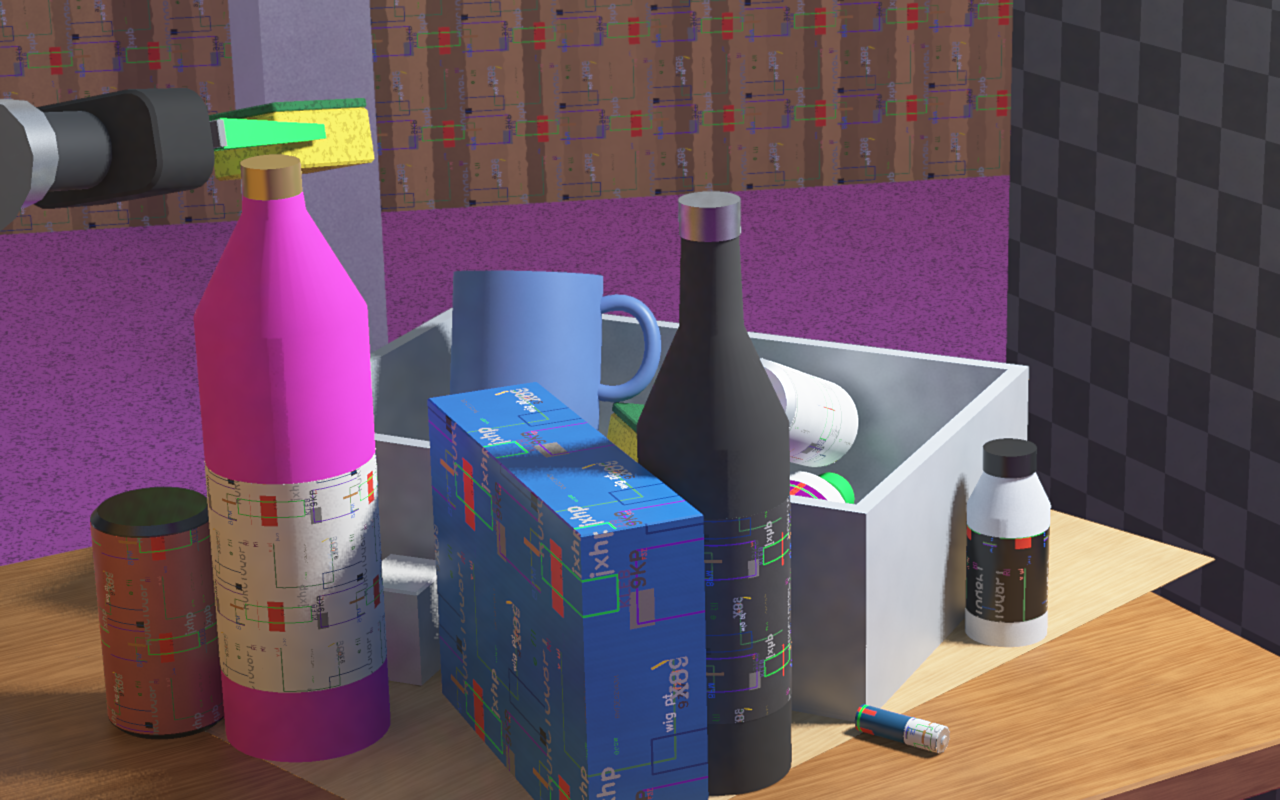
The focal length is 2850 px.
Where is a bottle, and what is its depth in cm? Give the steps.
Location: (291, 483)
Edges: (268, 155), (314, 760)
Apparent size = √((314 − 268)² + (760 − 155)²) = 607 px
True size ≈ 31.6 cm
Distance = focal length × true size / apparent size = 2850 × 31.6 / 607 = 148.4 cm
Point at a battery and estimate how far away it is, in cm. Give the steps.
Location: (902, 728)
Edges: (855, 715), (948, 741)
Apparent size = √((948 − 855)² + (741 − 715)²) = 97 px
True size ≈ 5.3 cm
Distance = focal length × true size / apparent size = 2850 × 5.3 / 97 = 155.7 cm
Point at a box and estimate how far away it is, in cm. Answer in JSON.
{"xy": [567, 601], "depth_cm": 134.6}
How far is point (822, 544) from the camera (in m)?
1.493
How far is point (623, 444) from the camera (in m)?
1.702
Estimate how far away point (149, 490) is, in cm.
152.7
